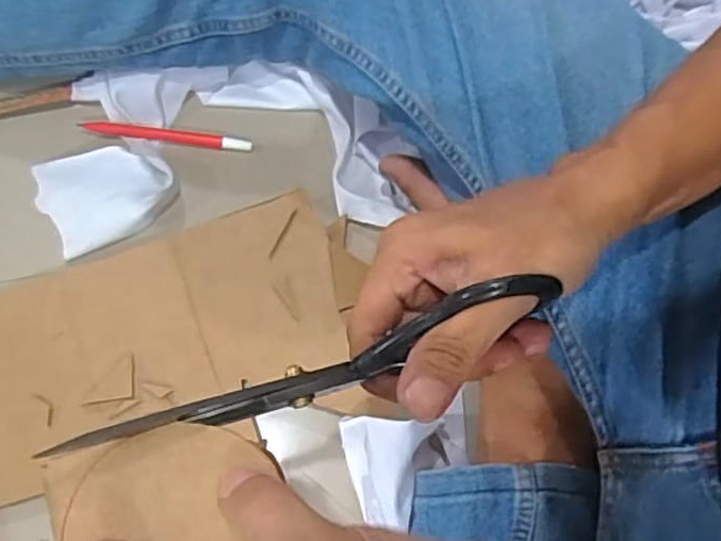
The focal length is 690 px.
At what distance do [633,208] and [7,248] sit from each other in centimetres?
43.6

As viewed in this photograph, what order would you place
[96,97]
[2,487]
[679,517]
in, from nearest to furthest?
1. [679,517]
2. [2,487]
3. [96,97]

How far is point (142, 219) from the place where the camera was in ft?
1.673

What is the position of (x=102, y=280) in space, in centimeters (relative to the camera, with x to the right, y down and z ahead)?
(-18.9, 0.7, 49.3)

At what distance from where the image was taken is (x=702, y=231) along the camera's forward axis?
0.384 m

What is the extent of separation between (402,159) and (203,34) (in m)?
0.172

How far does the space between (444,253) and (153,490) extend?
150 mm

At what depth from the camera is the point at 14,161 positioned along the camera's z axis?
53.4 centimetres

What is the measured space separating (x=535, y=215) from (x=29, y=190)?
0.412 meters

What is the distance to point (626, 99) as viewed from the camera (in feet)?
1.341

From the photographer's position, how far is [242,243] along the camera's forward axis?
19.66 inches

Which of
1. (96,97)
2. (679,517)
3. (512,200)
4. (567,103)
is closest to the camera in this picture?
(512,200)

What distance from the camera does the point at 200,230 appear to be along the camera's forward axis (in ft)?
1.653

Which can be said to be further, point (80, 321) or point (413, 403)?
point (80, 321)

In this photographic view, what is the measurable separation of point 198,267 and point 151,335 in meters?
0.059

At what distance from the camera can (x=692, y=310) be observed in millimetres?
376

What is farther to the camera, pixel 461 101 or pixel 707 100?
pixel 461 101

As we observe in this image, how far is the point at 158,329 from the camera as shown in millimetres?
479

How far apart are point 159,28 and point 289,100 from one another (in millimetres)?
113

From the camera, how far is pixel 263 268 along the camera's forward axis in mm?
492

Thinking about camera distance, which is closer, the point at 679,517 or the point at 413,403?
the point at 413,403

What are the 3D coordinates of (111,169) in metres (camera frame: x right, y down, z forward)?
(-0.187, -0.075, 0.506)

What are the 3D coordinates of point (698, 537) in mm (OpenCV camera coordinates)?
(162, 129, 337)
